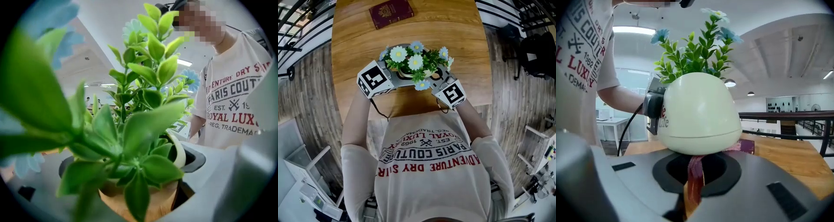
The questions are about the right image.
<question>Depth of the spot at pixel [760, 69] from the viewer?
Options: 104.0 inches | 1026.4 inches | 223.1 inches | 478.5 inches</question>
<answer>104.0 inches</answer>
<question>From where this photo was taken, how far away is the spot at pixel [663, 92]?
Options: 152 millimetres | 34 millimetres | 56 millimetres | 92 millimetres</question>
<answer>152 millimetres</answer>
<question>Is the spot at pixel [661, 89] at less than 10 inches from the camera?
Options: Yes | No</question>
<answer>Yes</answer>
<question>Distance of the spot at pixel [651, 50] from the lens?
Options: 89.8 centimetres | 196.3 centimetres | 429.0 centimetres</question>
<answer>196.3 centimetres</answer>
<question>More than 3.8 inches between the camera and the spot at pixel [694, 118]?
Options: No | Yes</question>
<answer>No</answer>
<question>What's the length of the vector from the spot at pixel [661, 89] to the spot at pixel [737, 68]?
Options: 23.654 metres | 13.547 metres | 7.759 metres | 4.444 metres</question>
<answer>4.444 metres</answer>
